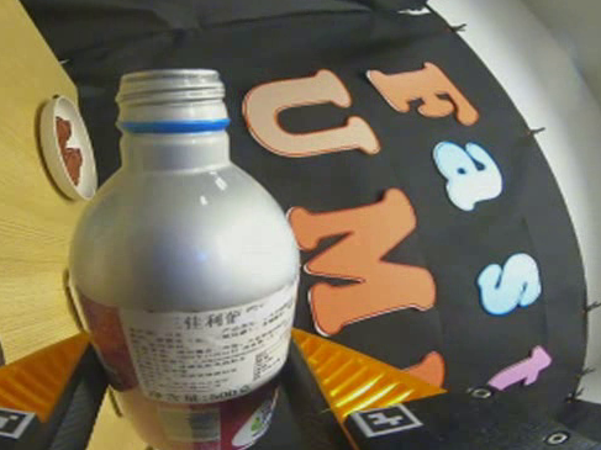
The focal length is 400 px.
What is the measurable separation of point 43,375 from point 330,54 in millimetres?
1142

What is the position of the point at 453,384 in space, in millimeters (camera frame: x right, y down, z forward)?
(421, 460, 913)

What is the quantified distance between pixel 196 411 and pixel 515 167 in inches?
47.49

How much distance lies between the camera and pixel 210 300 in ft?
0.302

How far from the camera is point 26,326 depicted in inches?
13.76

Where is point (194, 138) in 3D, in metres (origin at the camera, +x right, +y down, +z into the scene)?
(-0.025, -0.024, 0.094)

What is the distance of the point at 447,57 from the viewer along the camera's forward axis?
1.127 meters

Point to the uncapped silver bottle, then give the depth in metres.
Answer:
(183, 226), 0.090 metres

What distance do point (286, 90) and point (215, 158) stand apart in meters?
0.976

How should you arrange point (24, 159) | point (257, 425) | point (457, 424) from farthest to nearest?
1. point (24, 159)
2. point (257, 425)
3. point (457, 424)

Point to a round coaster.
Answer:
[66,148]

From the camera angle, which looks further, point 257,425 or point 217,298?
point 257,425

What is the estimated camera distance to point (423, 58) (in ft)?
3.646

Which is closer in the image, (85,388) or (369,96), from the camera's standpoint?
(85,388)

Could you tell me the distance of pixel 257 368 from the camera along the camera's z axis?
0.372 feet

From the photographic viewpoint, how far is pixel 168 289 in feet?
0.289

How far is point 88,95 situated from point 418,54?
980 millimetres

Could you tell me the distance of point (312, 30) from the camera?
40.57 inches

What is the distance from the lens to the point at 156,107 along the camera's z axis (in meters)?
0.088
